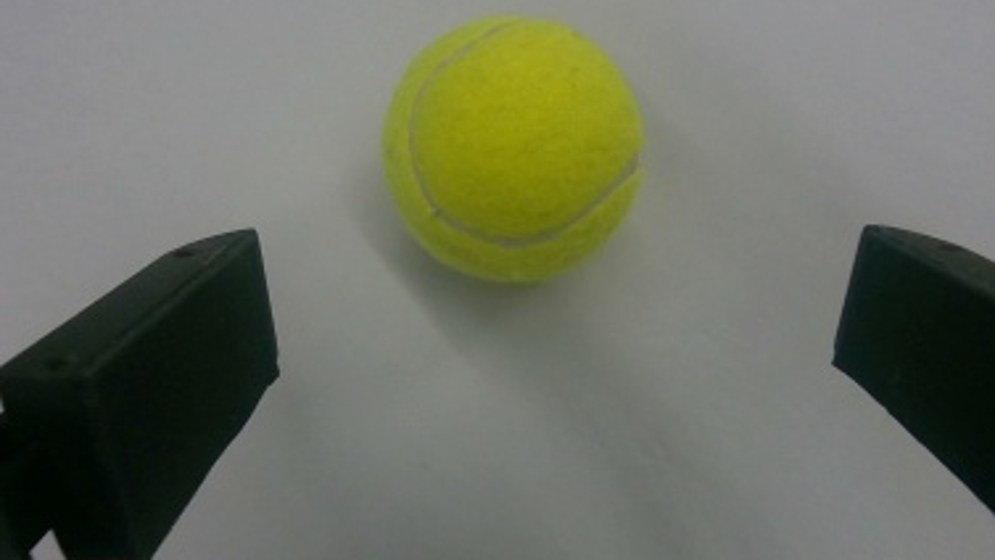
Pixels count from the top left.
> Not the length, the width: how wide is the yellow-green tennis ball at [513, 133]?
5.8 cm
